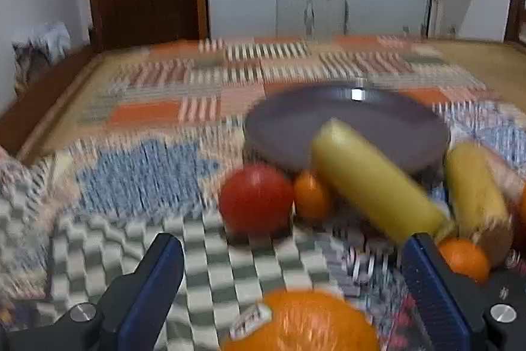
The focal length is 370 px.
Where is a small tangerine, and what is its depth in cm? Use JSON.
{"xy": [313, 196], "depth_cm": 24.5}
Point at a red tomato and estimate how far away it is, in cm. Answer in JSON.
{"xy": [256, 199], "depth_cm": 22.9}
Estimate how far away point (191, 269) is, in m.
0.219
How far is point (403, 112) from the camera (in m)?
0.383
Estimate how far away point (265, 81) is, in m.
0.999
